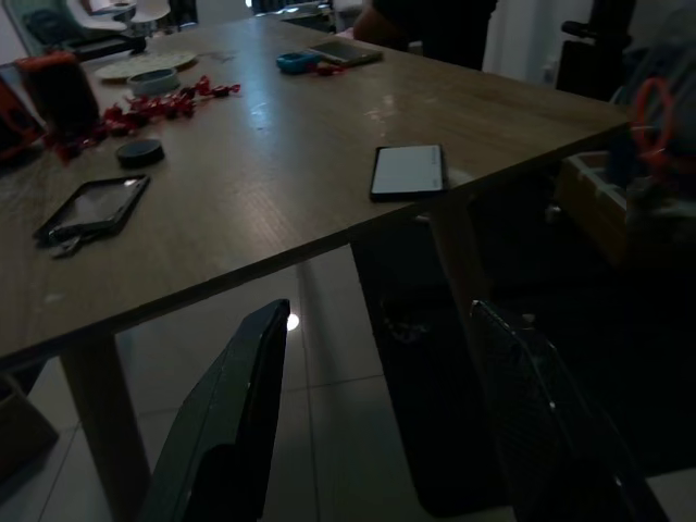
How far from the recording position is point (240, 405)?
0.072 metres

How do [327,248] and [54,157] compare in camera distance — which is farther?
[54,157]

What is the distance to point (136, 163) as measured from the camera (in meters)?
0.458

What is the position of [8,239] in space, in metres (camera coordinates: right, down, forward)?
(-0.290, -0.019, 0.363)

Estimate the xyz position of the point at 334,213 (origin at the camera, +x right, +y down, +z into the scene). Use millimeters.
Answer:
(-11, -37, 333)

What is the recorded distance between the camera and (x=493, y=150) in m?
0.388

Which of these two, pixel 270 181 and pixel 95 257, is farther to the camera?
pixel 270 181

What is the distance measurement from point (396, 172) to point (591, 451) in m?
0.320

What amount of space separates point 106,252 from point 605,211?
3.852 feet

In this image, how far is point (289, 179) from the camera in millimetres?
390

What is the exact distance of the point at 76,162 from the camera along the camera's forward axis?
49.3 centimetres

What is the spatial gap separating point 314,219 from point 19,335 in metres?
0.205

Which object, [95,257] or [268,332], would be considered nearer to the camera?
[268,332]

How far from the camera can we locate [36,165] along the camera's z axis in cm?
49.9

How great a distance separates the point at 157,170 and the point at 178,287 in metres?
0.221

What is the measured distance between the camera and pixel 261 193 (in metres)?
0.377

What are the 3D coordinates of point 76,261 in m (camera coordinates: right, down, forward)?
(-0.206, -0.001, 0.324)

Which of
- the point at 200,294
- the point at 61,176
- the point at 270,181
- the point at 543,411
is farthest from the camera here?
the point at 61,176

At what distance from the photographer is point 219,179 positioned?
40.8cm

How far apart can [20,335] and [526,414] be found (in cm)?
29.9

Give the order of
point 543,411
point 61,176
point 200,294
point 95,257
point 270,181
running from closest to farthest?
point 543,411
point 200,294
point 95,257
point 270,181
point 61,176

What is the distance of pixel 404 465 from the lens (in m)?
0.895

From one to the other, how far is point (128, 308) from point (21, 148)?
1.239 ft
